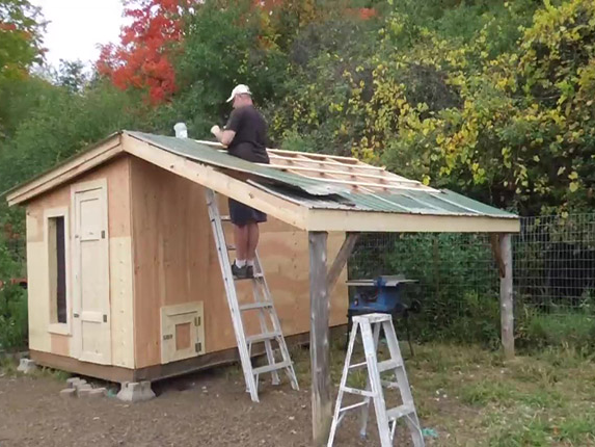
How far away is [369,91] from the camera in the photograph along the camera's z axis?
13.6m

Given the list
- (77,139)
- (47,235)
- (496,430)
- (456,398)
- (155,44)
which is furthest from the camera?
(155,44)

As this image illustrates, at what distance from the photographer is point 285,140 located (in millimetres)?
13462

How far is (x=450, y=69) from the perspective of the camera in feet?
41.8

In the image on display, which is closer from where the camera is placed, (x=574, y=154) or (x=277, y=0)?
(x=574, y=154)

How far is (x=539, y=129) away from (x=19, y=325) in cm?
776

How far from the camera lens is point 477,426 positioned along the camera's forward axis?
17.8 feet

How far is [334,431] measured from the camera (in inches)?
192

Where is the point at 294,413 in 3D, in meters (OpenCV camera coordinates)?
(-0.03, 1.70, 5.96)

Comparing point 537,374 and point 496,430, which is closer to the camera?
point 496,430

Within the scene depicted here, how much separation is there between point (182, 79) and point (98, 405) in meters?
12.1

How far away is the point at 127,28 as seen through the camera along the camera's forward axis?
2026cm

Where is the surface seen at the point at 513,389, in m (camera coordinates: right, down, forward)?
(2.12, 1.62, 6.50)

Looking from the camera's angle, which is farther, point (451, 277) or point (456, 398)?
point (451, 277)

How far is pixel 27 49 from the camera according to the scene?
66.1 feet

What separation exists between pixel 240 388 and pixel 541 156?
5824mm

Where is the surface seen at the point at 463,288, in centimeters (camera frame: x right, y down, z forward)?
(236, 92, 940)

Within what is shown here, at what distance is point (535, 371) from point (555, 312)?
1.77 m

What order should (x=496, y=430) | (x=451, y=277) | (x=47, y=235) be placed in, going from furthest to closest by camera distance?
1. (x=451, y=277)
2. (x=47, y=235)
3. (x=496, y=430)

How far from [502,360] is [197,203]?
406cm

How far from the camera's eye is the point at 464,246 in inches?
372

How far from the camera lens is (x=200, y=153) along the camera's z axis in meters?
6.21

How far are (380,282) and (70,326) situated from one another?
359cm
